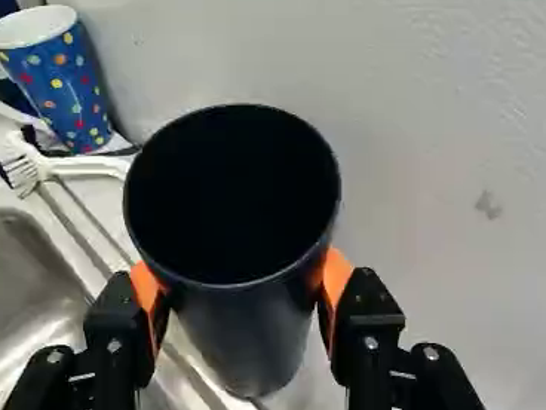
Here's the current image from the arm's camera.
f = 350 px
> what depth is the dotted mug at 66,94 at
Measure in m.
About 0.344 meters.
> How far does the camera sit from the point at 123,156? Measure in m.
0.365 meters from the camera.
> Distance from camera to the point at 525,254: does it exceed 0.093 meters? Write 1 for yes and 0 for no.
1
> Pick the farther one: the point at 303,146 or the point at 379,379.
Farther: the point at 303,146
